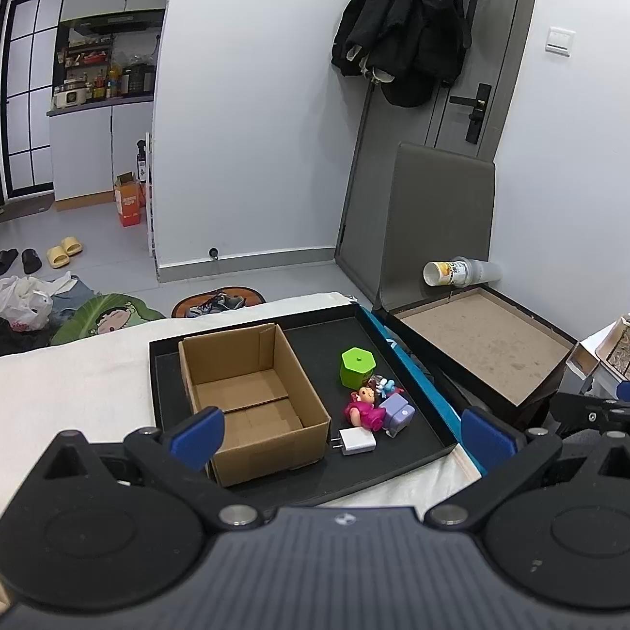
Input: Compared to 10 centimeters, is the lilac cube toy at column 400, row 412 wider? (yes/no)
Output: no
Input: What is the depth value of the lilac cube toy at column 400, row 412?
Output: roughly 52.9 centimeters
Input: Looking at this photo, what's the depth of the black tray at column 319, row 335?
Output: roughly 69.3 centimeters
